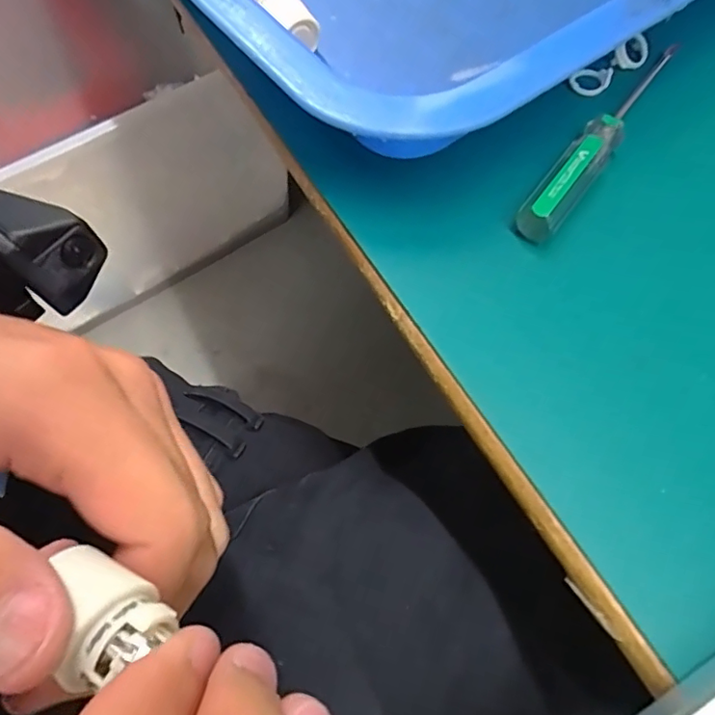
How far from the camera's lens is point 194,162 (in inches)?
45.49

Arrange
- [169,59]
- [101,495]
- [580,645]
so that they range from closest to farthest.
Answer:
1. [101,495]
2. [580,645]
3. [169,59]

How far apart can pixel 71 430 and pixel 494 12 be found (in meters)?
0.43

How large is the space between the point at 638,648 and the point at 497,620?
0.245ft

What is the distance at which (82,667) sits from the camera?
0.10m

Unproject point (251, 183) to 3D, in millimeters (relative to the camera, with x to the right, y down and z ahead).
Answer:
(-220, -363, 1136)

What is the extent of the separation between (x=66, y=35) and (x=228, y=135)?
34.5 centimetres

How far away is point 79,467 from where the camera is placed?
0.365 ft

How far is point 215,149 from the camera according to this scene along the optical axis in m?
1.13

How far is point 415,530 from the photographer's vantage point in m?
0.23

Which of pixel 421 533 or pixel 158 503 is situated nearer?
pixel 158 503

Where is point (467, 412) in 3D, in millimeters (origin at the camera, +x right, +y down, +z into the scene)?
(34, 17, 169)

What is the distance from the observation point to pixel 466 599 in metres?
0.21

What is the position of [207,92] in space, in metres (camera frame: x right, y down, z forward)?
(-0.297, -0.525, 1.080)

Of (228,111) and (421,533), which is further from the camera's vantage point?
(228,111)

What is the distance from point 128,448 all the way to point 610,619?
12.9 cm

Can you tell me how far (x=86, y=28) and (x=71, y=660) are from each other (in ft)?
4.05

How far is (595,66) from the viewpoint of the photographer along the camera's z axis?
219 mm

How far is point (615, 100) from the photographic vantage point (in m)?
0.21

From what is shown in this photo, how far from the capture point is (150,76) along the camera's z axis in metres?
1.07

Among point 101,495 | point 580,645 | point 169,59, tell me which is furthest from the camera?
point 169,59

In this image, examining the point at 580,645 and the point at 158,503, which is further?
the point at 580,645

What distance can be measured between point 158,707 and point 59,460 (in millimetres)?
52
